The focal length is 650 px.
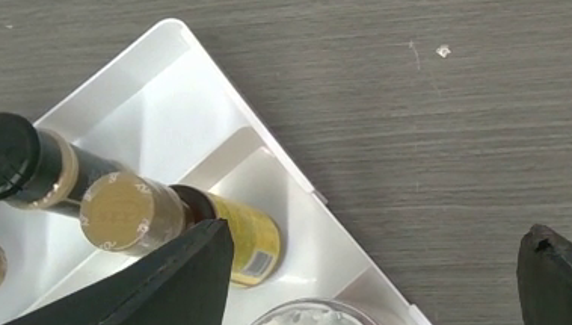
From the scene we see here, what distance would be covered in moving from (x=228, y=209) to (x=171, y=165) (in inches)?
4.46

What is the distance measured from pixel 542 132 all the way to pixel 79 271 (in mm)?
269

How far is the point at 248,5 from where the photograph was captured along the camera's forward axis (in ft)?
1.372

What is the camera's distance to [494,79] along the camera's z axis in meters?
0.369

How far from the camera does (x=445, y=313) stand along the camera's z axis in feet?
1.143

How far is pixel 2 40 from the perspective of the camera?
45.6 centimetres

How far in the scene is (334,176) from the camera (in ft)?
1.249

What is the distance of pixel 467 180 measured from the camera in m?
0.361

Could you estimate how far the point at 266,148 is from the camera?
0.389 metres

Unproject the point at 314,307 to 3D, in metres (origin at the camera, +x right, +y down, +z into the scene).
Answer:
(0.010, 0.047, 0.215)

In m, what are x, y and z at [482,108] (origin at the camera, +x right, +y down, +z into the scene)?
(0.114, -0.032, 0.367)

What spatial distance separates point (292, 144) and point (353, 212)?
56 millimetres

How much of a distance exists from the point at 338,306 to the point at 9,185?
169 millimetres

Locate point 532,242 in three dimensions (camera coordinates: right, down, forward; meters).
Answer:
(0.052, 0.017, 0.131)

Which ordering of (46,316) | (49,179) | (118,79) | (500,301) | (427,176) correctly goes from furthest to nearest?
1. (118,79)
2. (427,176)
3. (500,301)
4. (49,179)
5. (46,316)

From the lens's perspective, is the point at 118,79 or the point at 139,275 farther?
the point at 118,79

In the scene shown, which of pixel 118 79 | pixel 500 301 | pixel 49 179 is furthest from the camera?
pixel 118 79

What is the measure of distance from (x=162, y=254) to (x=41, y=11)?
0.373 m

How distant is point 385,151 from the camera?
37.6 centimetres

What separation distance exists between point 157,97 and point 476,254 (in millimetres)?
213

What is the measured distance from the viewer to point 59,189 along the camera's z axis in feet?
1.086

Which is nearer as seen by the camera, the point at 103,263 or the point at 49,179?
the point at 49,179

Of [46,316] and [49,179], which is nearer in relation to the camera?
[46,316]
